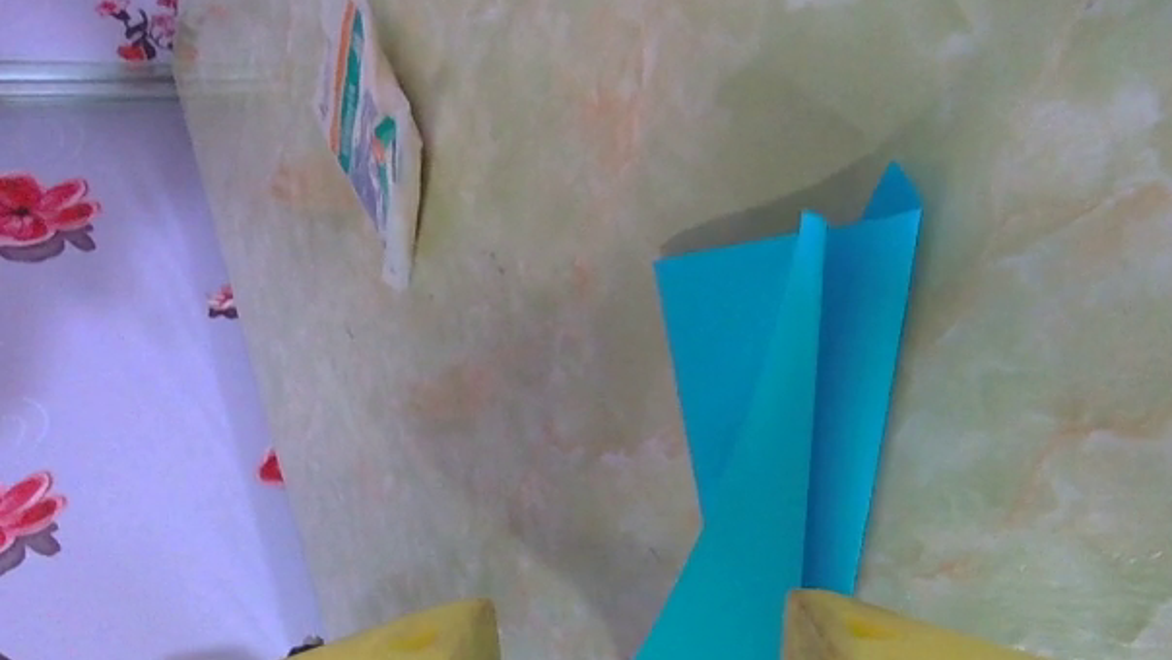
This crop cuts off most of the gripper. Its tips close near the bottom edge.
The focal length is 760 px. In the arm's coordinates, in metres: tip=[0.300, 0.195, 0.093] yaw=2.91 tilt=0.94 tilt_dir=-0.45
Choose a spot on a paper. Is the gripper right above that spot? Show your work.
Paper: at (782, 325)
Where the gripper would land: (988, 457)
Offset right in the image ≈ -0.038 m
Offset up in the image ≈ 0.021 m
Image right, in the arm's axes = (cos(yaw), sin(yaw)) = (cos(2.91), sin(2.91)) = (-0.973, 0.230)
Image up, in the arm's axes = (-sin(yaw), cos(yaw)) = (-0.230, -0.973)
Move = offset right × image right + offset up × image up = -0.038 × (-0.973, 0.230) + 0.021 × (-0.230, -0.973) = (0.032, -0.029) m
New position = tip + move = (0.300, 0.195) + (0.032, -0.029) = (0.332, 0.166) m
Distance to move = √(0.032² + (-0.029)²) = 0.043 m
Lined up (within 0.02 m)? 0.043 ≥ 0.02, so no
